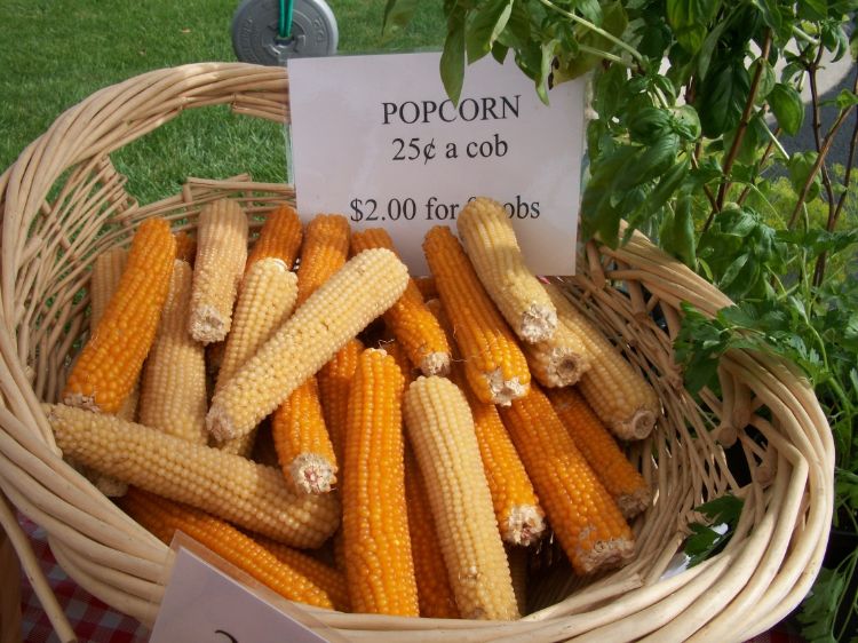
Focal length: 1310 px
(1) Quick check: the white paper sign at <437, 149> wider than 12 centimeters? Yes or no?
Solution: yes
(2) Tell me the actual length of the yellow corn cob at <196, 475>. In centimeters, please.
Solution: 18.6
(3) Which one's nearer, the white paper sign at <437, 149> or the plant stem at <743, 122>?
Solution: plant stem
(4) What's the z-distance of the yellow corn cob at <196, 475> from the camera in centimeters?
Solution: 78.6
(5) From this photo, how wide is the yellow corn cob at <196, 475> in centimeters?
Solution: 3.5
